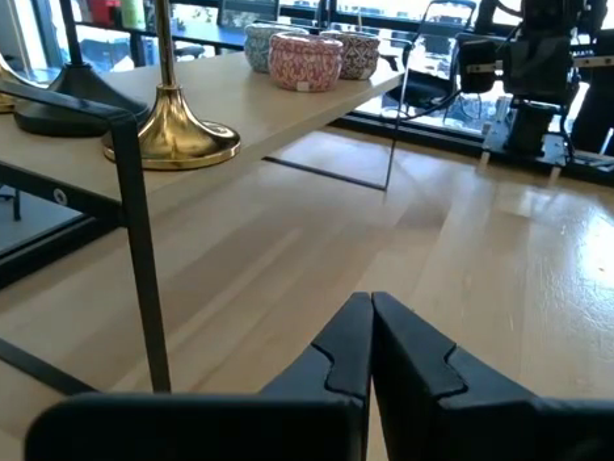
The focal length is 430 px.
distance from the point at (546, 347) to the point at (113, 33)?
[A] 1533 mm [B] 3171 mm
B
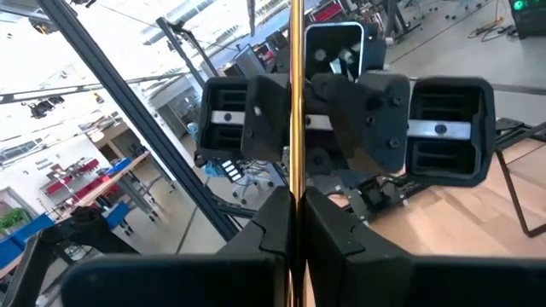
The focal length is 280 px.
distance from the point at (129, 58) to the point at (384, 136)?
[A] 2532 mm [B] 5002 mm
B
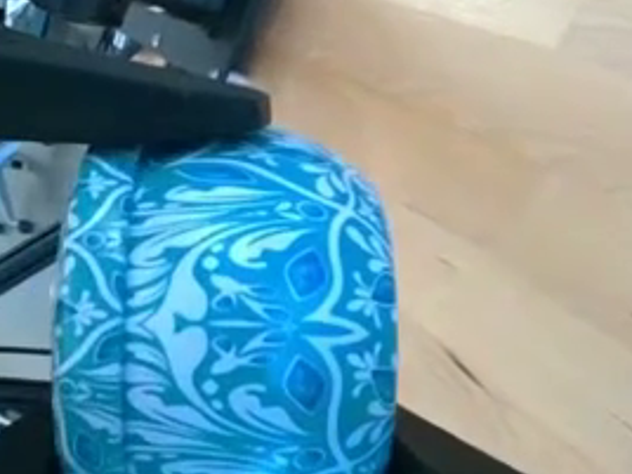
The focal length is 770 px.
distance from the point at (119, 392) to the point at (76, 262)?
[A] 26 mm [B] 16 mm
B
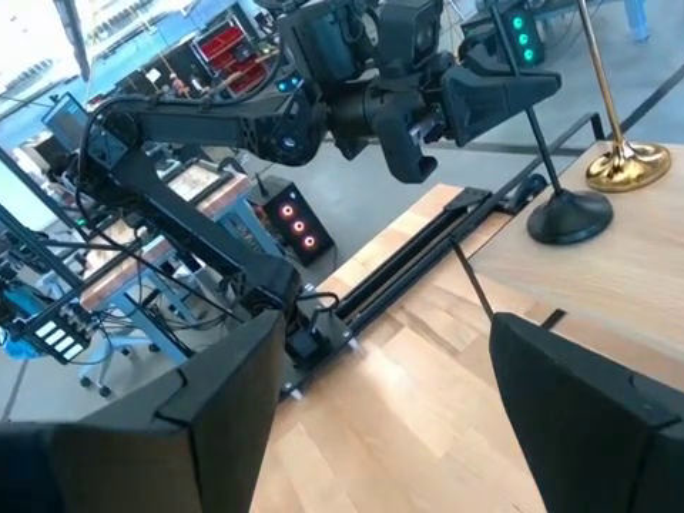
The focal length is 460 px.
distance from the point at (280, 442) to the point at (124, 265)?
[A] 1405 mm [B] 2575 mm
A
